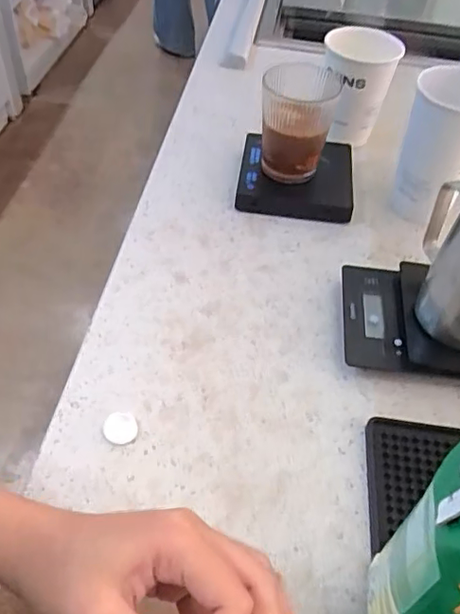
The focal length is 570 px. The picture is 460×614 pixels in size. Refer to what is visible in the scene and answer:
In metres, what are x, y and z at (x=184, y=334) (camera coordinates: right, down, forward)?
(-0.039, 0.023, 0.476)

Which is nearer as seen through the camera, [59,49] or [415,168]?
[415,168]

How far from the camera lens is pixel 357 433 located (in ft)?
1.398

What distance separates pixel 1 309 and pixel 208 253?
40.58 inches

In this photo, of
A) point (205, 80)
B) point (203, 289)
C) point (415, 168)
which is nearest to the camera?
point (203, 289)

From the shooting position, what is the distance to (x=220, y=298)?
506mm

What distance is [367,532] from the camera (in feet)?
1.232

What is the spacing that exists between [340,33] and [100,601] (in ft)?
2.100

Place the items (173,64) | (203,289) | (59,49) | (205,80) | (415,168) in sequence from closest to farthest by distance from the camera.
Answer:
(203,289)
(415,168)
(205,80)
(59,49)
(173,64)

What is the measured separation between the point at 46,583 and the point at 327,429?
0.255 metres

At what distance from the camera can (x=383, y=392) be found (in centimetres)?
45.2

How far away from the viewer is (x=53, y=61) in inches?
91.32

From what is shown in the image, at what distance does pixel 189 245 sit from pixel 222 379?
6.17 inches

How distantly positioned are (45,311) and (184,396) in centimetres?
108.9

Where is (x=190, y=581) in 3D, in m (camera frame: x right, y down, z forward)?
(-0.015, 0.107, 0.214)

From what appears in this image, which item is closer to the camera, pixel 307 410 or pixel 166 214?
pixel 307 410

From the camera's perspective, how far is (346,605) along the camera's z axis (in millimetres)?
342

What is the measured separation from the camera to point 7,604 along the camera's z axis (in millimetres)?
320

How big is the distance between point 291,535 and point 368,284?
0.778ft

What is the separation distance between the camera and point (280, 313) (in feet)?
1.639

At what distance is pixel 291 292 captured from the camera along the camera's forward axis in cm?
51.7

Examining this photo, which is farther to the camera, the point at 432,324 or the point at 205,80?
the point at 205,80

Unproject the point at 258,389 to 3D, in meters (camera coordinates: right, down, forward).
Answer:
(0.023, 0.065, 0.445)
